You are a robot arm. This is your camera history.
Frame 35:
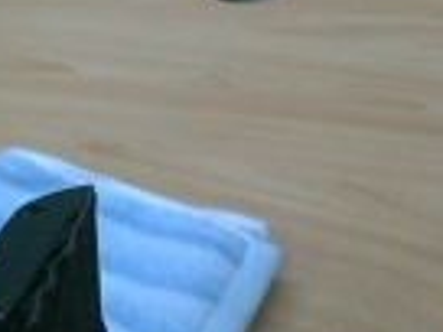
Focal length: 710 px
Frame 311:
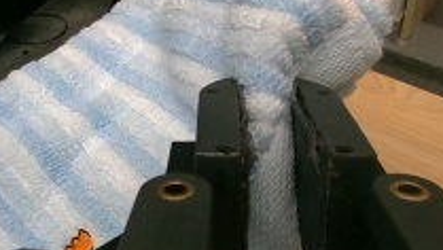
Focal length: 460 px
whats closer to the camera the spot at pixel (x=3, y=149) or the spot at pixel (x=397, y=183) The spot at pixel (x=397, y=183)
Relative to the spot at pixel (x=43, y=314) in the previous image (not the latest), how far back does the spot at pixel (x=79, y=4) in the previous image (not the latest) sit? 339 mm
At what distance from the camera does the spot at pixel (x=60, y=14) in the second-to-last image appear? 407 mm
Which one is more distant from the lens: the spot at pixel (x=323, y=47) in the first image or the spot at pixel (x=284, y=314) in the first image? The spot at pixel (x=323, y=47) in the first image
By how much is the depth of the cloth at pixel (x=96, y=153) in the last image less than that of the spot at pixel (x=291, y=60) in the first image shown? 227 mm
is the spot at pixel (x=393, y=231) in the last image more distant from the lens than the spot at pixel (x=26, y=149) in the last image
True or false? False
